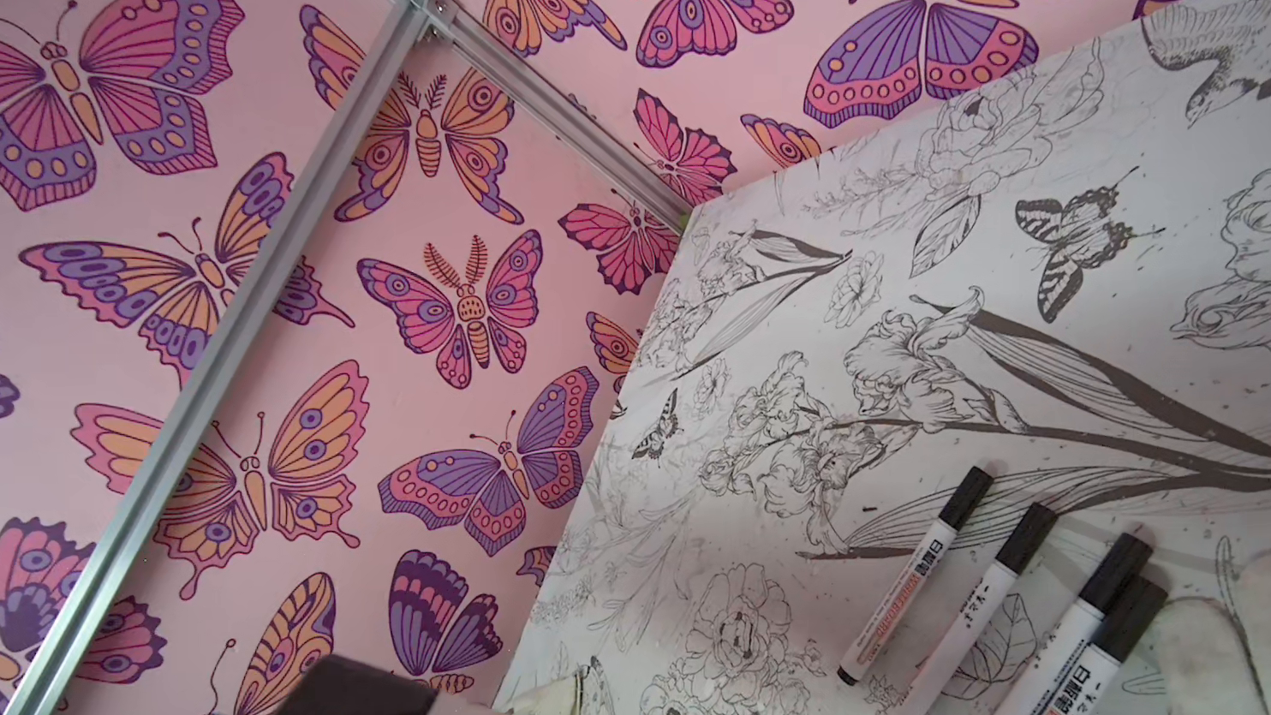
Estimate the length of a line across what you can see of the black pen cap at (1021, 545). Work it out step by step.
True size ~ 3.4 cm
Edge pixels: (1007, 566), (1048, 507)
Size in the image = sqrt((1048 - 1007)**2 + (566 - 507)**2) = 72 px
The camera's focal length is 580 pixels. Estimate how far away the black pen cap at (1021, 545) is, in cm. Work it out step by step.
Depth = focal length * true size / size in the image = 580 * 3.4 / 72 = 27.4 cm
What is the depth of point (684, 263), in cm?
74.6
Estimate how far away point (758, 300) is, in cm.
58.1
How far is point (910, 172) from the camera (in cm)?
47.7
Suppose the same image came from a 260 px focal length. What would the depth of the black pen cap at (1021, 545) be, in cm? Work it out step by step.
Depth = focal length * true size / size in the image = 260 * 3.4 / 72 = 12.3 cm
